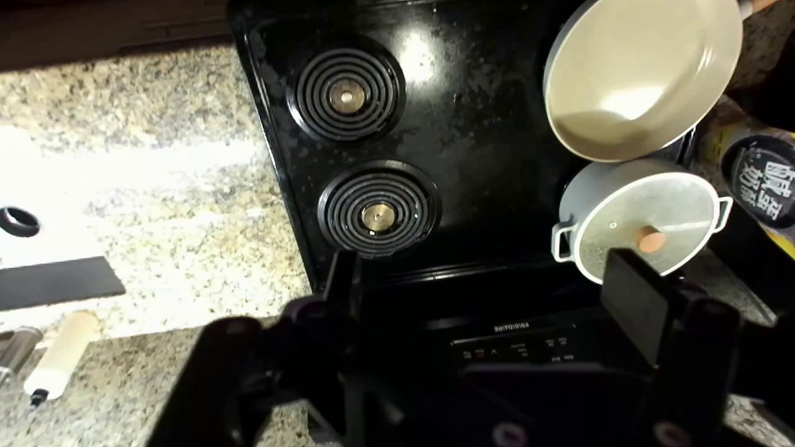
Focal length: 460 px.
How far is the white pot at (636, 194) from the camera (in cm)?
84.9
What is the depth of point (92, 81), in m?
0.730
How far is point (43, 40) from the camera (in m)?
0.830
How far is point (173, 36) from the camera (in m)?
0.775
